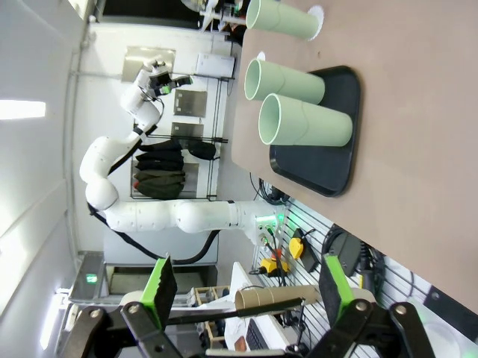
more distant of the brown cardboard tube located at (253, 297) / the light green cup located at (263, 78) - the brown cardboard tube
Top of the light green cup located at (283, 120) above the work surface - 16 cm
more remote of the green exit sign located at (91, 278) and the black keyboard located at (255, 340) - the green exit sign
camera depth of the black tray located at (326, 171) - 55 cm
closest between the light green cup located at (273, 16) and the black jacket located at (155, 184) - the light green cup
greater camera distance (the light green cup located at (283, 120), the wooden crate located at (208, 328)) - the wooden crate
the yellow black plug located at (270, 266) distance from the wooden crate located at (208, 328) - 244 cm
